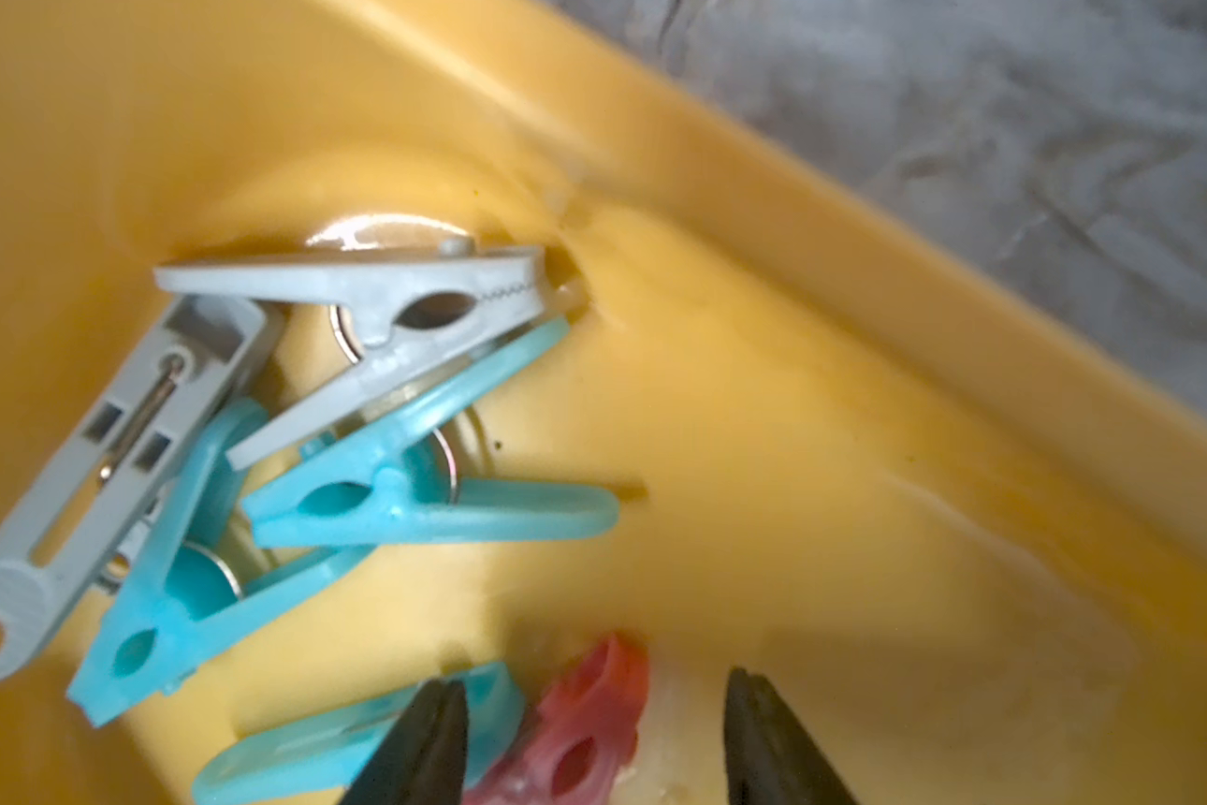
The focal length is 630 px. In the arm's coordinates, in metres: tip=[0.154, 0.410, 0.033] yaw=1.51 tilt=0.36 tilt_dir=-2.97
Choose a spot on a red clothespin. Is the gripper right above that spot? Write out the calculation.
Red clothespin: pixel (572, 750)
Going straight down, the gripper lands at: (607, 693)
Gap right in the picture ≈ -0.005 m
Gap up in the picture ≈ -0.009 m
Picture right, in the arm's axes = (cos(yaw), sin(yaw)) = (cos(1.51), sin(1.51)) = (0.061, 0.998)
Picture up, in the arm's axes = (-sin(yaw), cos(yaw)) = (-0.998, 0.061)
Move = gap right × picture right + gap up × picture up = -0.005 × (0.061, 0.998) + (-0.009) × (-0.998, 0.061) = (0.009, -0.006) m
Target = tip + move = (0.154, 0.410) + (0.009, -0.006) = (0.163, 0.404) m
Length of the move = √(0.009² + (-0.006)²) = 0.011 m
Lined up (within 0.02 m)? 0.011 < 0.02, so yes
